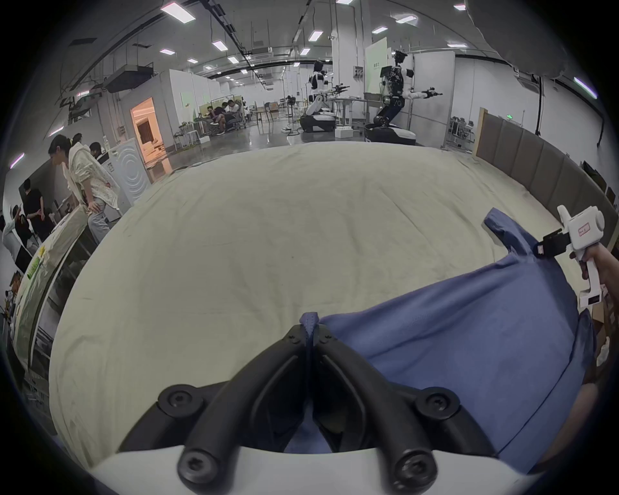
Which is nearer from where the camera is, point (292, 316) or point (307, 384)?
point (307, 384)

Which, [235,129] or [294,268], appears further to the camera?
[235,129]

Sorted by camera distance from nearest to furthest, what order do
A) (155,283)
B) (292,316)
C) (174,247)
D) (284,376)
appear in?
(284,376)
(292,316)
(155,283)
(174,247)

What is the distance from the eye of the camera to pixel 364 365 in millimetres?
68

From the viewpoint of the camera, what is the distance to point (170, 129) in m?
4.202

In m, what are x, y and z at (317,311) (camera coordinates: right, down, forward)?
(0.008, 0.066, 0.186)

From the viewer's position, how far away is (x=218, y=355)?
0.495 feet

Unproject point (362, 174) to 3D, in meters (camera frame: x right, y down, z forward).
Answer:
(0.138, -0.193, 0.442)

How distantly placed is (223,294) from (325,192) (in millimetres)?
280

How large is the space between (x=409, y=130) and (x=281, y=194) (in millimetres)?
3663

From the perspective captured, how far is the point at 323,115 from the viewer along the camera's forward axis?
310.2cm

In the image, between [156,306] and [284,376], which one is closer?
[284,376]

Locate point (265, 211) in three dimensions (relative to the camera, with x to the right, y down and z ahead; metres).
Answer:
(-0.082, -0.068, 0.331)

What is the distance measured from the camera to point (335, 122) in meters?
3.151

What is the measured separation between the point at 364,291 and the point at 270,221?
0.632ft

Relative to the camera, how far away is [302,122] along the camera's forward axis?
3.182 m

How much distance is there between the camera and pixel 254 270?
23.1cm

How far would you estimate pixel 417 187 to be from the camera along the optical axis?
1.278ft

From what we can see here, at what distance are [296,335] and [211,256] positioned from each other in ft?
0.716

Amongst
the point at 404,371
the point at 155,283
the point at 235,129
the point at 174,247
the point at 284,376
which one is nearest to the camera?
the point at 284,376

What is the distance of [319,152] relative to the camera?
0.621 metres

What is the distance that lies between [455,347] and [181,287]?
339 millimetres

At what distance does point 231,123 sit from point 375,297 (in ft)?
22.546
